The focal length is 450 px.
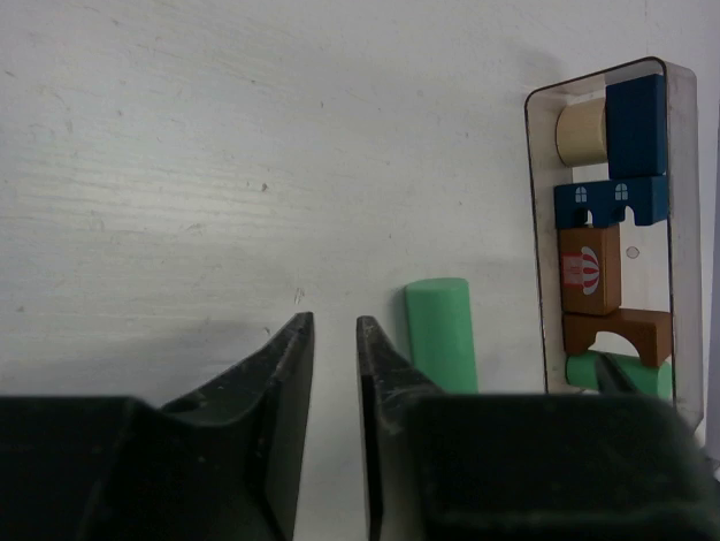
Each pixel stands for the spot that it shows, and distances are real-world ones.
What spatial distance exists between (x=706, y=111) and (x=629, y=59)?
9.49 inches

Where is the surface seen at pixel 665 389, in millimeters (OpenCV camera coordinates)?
(203, 79, 301)

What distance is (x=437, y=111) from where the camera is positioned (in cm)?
24.0

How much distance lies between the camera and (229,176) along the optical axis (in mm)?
167

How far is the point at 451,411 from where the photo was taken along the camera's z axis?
0.118 feet

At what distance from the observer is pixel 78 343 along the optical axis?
13.6cm

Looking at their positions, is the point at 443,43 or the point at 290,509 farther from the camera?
the point at 443,43

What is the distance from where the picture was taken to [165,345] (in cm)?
15.3

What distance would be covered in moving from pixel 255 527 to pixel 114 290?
9.5 cm

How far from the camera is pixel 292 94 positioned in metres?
0.18

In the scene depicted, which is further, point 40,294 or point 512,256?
point 512,256

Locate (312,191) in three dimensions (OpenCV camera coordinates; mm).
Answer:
(-20, -33, 191)

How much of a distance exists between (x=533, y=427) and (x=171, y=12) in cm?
17.3

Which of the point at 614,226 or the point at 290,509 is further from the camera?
the point at 614,226

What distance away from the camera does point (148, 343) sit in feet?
0.49

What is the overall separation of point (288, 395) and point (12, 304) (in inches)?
3.40

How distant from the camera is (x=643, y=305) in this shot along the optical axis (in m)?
0.43

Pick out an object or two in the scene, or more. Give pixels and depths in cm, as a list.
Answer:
- box (613, 223): 30.1 cm
